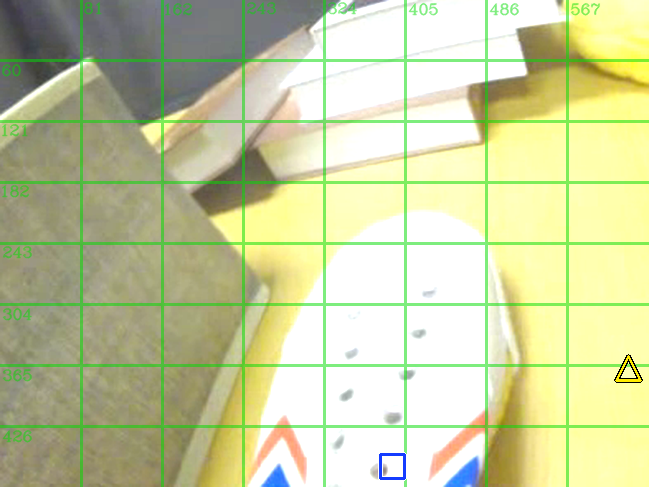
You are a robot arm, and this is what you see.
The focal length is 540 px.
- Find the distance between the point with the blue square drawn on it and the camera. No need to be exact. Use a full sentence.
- In this image, the depth of the point with the blue square drawn on it is roughly 14 cm.
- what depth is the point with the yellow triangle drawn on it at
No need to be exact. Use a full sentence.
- The scene depth at the point with the yellow triangle drawn on it is 17 cm.
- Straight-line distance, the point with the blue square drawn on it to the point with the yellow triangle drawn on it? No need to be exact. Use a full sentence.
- The segment joining the point with the blue square drawn on it and the point with the yellow triangle drawn on it has a length of 10 cm.
